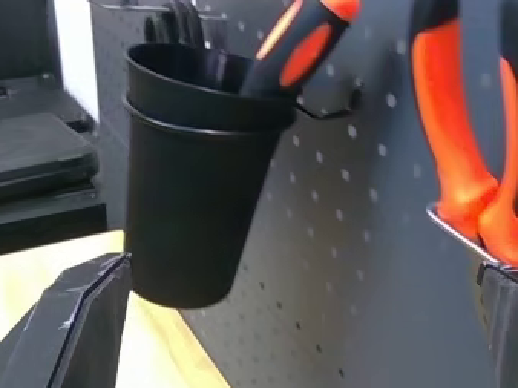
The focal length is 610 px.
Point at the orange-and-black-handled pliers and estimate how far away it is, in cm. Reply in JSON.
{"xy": [305, 34], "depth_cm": 25.2}
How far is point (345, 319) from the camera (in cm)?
35.7
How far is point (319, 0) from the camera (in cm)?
24.7
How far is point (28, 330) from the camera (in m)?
0.093
